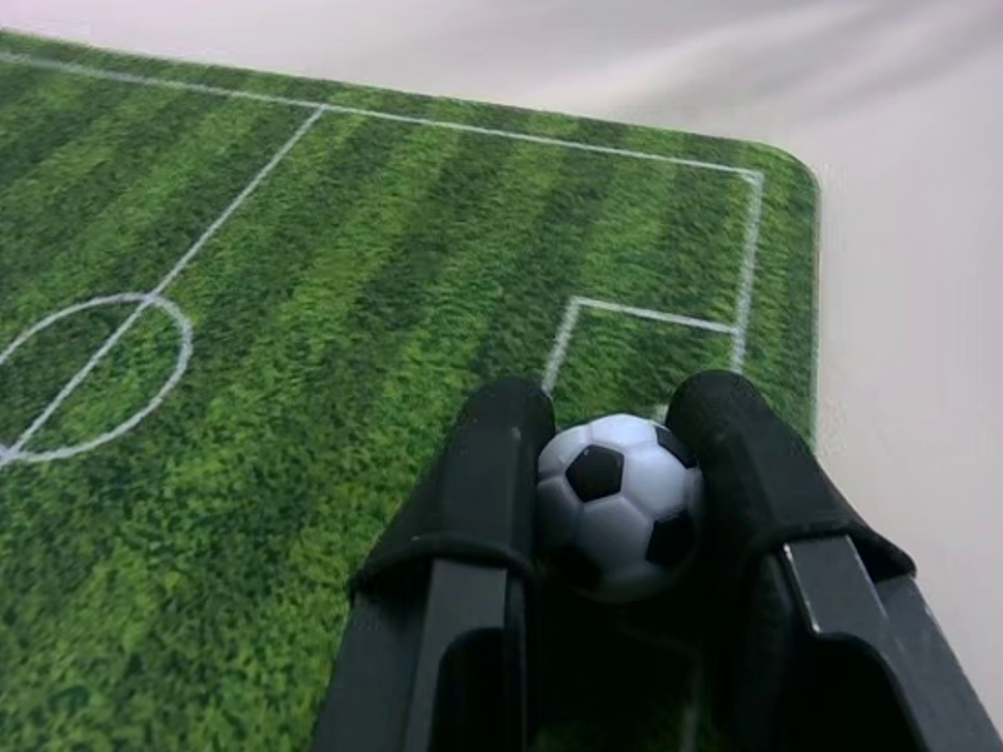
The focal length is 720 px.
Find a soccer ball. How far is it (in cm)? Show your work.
Position in the image: (621, 487)
Opposite edges: (619, 416), (619, 601)
Apparent size = 601 - 416 = 185 px
Real size ≈ 2.1 cm
Distance = focal length · real size / apparent size = 720 · 2.1 / 185 = 8.2 cm
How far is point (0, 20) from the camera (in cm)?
23.0
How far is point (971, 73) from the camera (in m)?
0.180
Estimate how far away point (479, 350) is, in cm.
11.7
